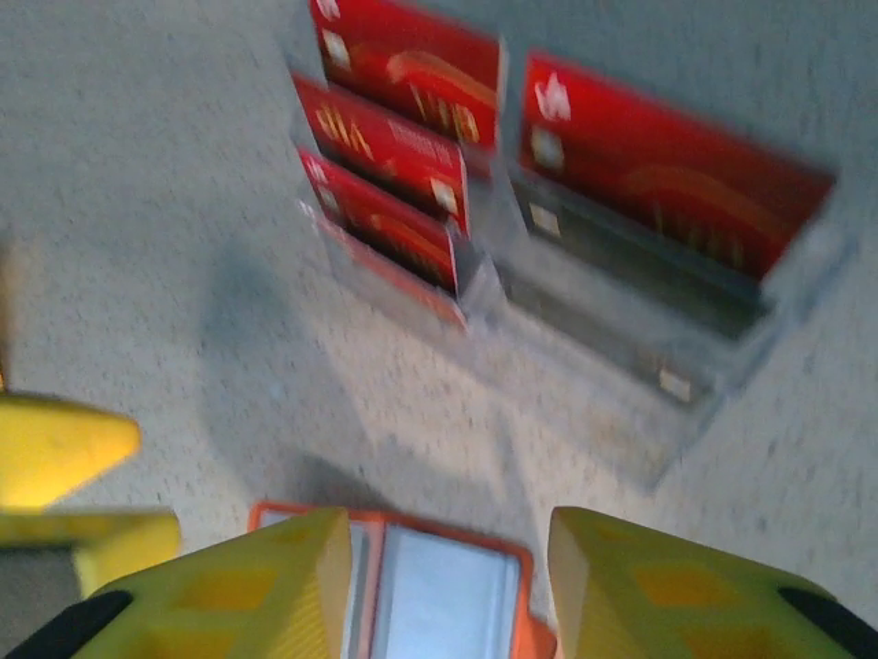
Measured from the fingertips, the card holder at (439, 597) is 18.9 cm away.
